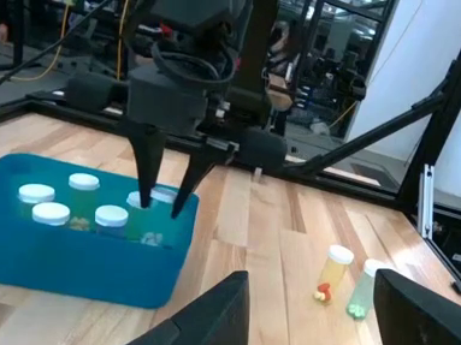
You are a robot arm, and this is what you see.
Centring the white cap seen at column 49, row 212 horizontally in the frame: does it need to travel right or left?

right

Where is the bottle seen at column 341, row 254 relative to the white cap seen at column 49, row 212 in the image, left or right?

right

